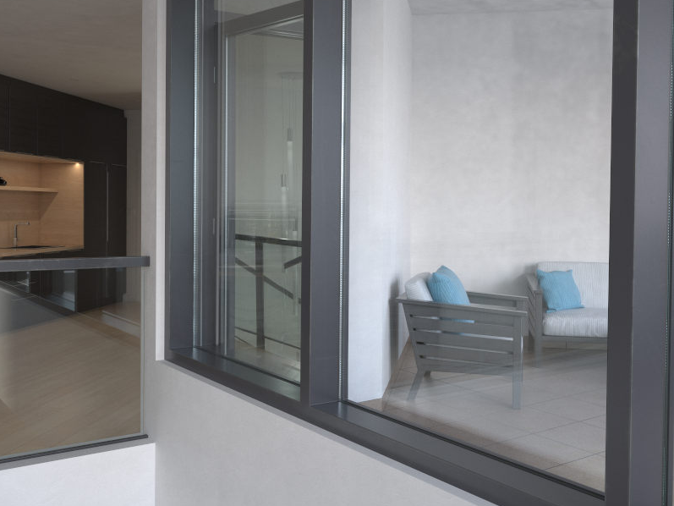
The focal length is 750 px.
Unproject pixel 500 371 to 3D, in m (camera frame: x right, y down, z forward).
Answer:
(0.45, 0.32, 2.06)

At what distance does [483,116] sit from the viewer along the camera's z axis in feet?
6.84

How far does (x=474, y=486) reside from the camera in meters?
1.98

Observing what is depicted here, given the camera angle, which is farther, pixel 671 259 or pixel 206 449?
pixel 206 449

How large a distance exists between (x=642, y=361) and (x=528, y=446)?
1.60 feet

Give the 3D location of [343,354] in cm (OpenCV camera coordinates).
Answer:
(2, 36, 266)

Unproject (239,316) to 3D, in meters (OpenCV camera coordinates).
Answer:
(-0.43, 0.27, 3.29)

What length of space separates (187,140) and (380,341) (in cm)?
165

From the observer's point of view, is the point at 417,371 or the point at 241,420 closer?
the point at 417,371

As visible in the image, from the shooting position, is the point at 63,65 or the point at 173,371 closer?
the point at 173,371

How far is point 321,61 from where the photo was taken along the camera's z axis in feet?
8.43

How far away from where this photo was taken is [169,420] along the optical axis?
352 cm

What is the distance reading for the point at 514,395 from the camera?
2.02 m

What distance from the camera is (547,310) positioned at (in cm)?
192

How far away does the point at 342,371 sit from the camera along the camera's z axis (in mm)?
2669

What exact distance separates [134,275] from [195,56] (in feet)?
3.63

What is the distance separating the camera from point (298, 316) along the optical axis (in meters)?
2.90

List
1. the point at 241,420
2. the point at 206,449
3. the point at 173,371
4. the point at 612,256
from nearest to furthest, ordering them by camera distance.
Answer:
the point at 612,256 → the point at 241,420 → the point at 206,449 → the point at 173,371

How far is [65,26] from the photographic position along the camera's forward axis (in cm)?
562

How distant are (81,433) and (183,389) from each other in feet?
1.96

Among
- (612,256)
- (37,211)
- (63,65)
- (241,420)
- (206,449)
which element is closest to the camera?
(612,256)

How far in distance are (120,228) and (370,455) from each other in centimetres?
875

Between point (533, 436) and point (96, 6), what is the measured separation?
14.1 ft
